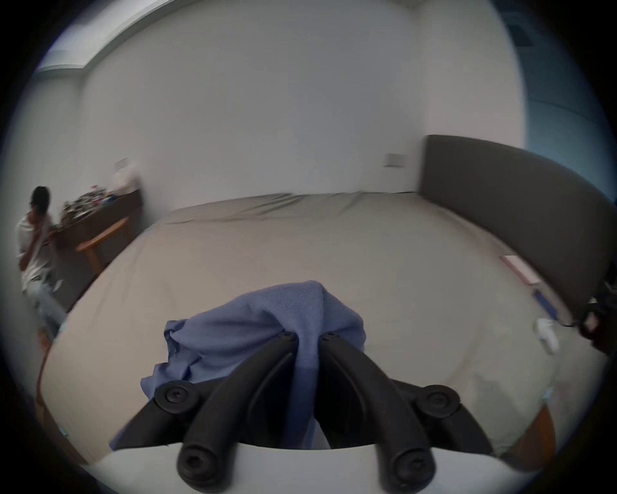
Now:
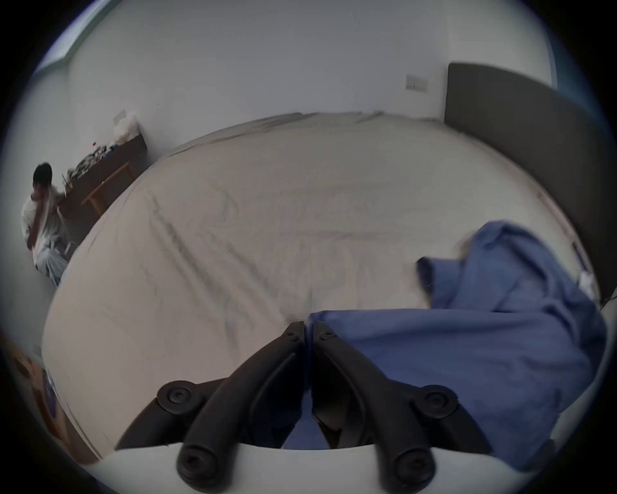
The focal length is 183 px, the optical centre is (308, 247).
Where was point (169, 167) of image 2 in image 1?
[170, 243]
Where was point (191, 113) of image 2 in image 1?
[189, 181]
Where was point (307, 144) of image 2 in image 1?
[301, 245]
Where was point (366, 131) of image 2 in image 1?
[350, 222]
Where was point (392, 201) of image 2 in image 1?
[372, 316]
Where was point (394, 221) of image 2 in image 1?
[373, 336]
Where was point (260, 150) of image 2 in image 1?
[259, 247]
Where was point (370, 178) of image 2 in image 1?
[356, 293]
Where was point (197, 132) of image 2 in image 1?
[193, 201]
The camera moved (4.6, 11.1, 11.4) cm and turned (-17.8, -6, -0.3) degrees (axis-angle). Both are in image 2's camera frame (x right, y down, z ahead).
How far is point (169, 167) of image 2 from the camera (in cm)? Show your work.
In image 1: (170, 243)
Lens distortion: too large to triangulate
Depth by eye ≈ 59.8 cm
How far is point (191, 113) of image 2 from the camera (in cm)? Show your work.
In image 1: (189, 181)
Lens distortion: too large to triangulate
Depth by eye ≈ 83.7 cm
